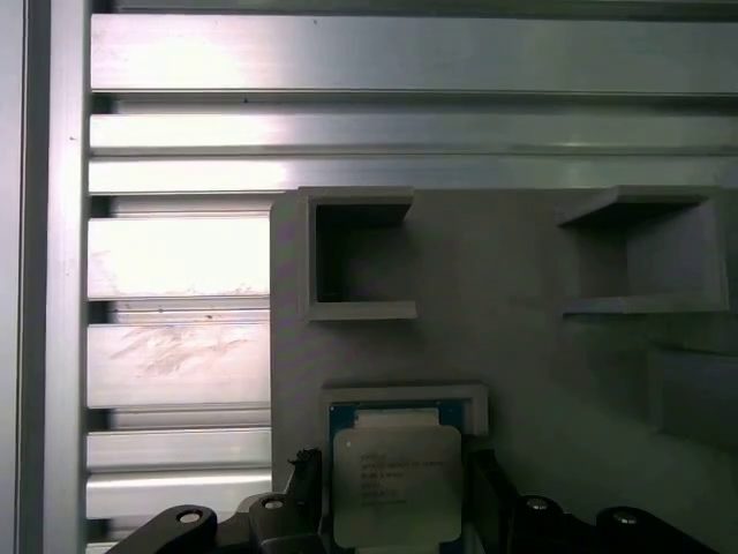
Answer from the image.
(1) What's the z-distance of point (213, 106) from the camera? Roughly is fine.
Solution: 18 cm
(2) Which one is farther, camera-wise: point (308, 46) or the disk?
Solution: Can't see any disk
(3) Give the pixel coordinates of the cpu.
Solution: (396, 486)
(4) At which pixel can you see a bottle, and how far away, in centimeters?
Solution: No bottle in this image
